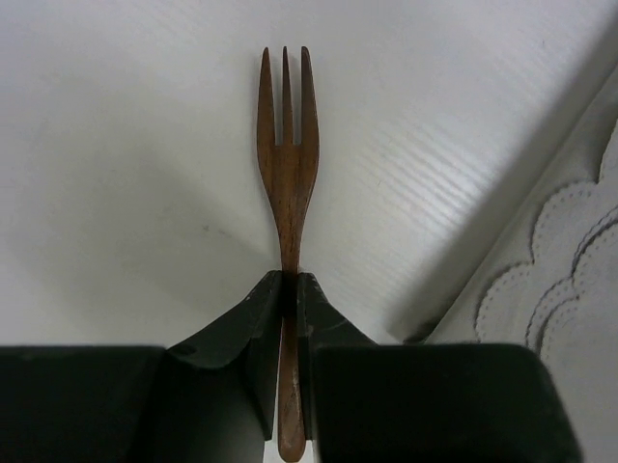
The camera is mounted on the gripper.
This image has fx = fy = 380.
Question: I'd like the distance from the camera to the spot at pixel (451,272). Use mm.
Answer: Approx. 156 millimetres.

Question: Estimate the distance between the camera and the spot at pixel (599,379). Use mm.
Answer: Approx. 150 millimetres.

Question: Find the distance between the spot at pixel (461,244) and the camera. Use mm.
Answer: Approx. 155 millimetres.

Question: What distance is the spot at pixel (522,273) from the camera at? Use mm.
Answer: Approx. 139 millimetres.

